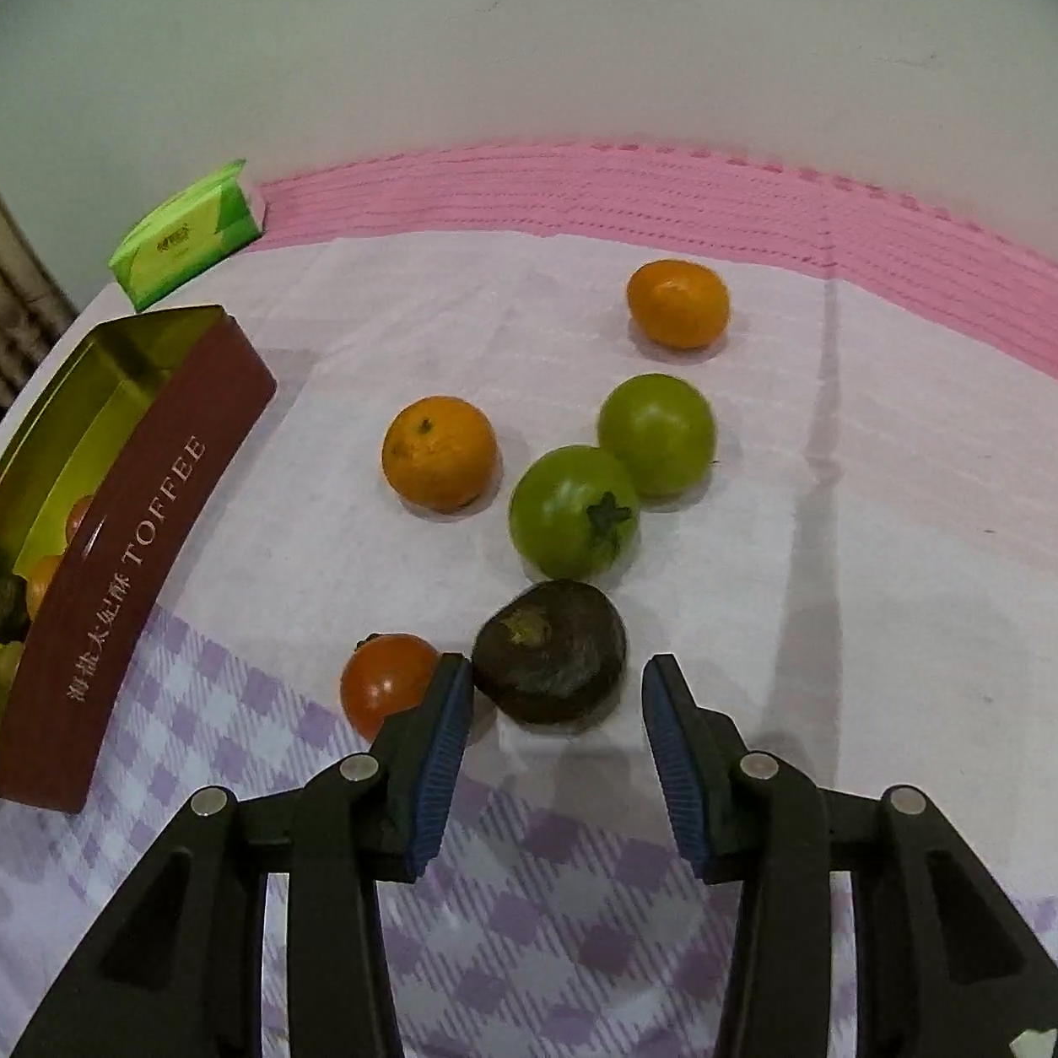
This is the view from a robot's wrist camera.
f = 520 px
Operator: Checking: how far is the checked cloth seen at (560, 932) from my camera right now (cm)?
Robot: Around 10.4 centimeters.
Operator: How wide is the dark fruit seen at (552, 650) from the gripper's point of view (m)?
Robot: Around 0.035 meters.
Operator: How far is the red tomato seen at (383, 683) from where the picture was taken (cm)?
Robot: Around 11.7 centimeters.
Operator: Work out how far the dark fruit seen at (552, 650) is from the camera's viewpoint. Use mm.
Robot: Around 107 millimeters.
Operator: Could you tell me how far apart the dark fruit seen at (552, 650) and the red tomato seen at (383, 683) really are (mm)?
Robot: Around 43 millimeters.
